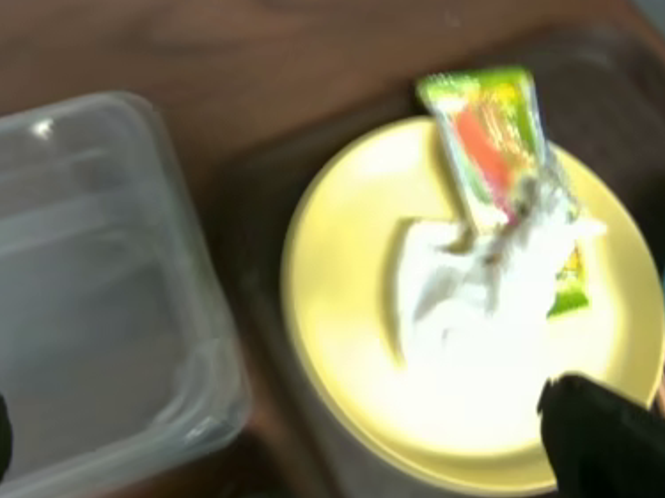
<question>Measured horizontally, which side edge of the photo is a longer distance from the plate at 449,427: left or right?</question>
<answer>left</answer>
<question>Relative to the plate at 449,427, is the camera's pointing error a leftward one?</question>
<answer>yes</answer>
